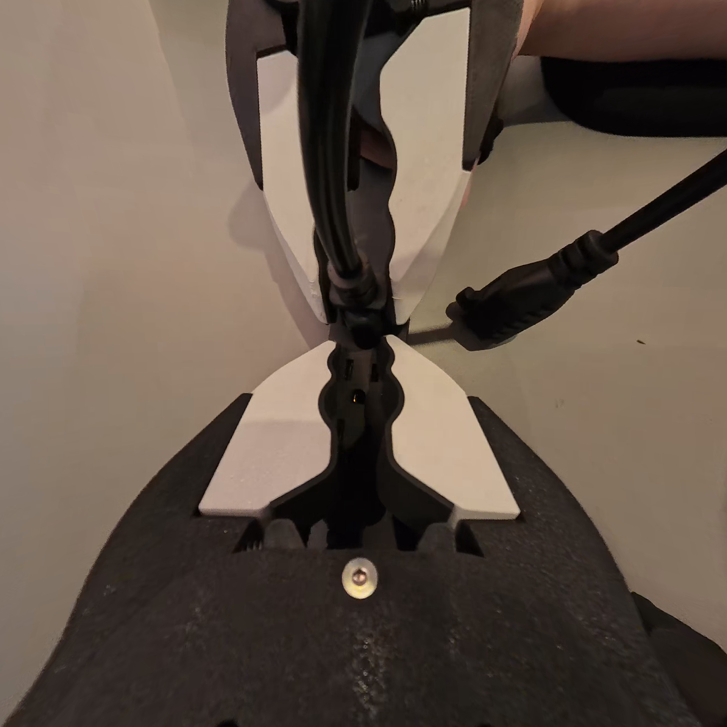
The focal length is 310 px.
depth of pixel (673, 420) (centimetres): 17
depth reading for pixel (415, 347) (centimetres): 17
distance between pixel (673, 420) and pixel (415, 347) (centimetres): 15
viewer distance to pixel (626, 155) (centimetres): 19
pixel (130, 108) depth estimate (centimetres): 20
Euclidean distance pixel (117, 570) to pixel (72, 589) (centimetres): 17
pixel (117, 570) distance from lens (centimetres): 5
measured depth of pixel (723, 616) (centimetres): 15
